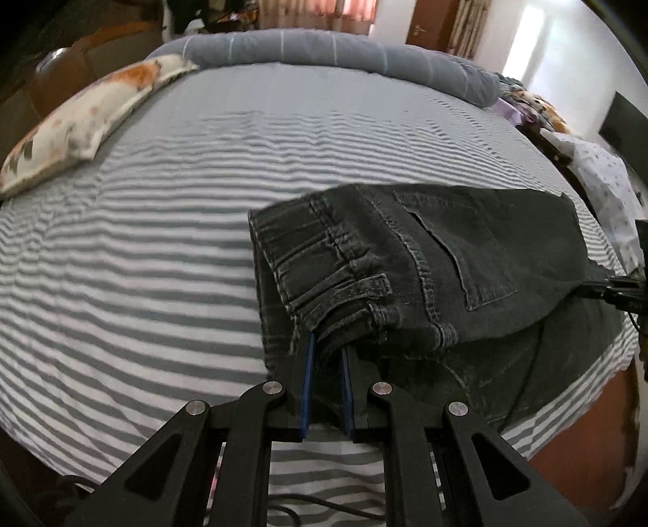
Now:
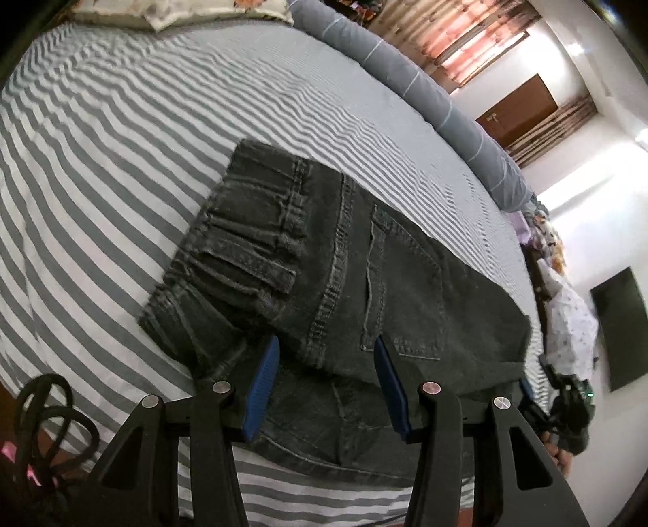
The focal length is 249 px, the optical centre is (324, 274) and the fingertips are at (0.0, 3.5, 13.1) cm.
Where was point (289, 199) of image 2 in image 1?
[331, 236]
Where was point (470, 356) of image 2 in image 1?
[538, 272]
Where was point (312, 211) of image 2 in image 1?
[355, 227]
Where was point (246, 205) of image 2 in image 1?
[306, 271]
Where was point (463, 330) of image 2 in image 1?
[520, 252]
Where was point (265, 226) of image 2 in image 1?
[333, 270]
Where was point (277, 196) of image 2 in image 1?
[321, 243]
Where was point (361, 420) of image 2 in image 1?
[479, 379]
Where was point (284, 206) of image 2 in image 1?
[333, 244]
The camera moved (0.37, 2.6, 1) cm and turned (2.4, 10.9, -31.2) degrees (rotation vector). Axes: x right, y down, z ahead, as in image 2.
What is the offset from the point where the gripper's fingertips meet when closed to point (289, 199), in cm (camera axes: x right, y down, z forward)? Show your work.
Same point in image 1: (331, 236)
Lens distortion: small
Without the rotation = (331, 236) rotated by (-2.4, -10.9, 31.2) degrees = (302, 242)
Parallax in y = 242 - 199 = 43 px
Pixels from centre = 242 - 274 = -32 px
Depth = (focal length * move down - pixels from centre * move ahead) / parallax = (249 * 2.6 - (-32) * 1) / 43 = (647.4 - (-32)) / 43 = 679.4 / 43 = 15.8 cm
Right of the camera: about -2.3 cm
Down from the camera: about -4.9 cm
Offset = (right, down, depth) - fingertips = (-2.3, -4.9, 15.8) - (0.0, 3.5, 13.1) = (-2.3, -8.4, 2.7) cm
Would closing now pinch that exact spot? no
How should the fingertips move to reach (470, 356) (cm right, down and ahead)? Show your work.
Same point in image 1: (538, 272)
Lens distortion: too large to triangulate
Depth: about 24.6 cm
Right of the camera: about 17.2 cm
Down from the camera: about 9.8 cm
Offset = (right, down, depth) - fingertips = (17.2, 9.8, 24.6) - (0.0, 3.5, 13.1) = (17.2, 6.3, 11.5) cm
Would closing now pinch that exact spot? no
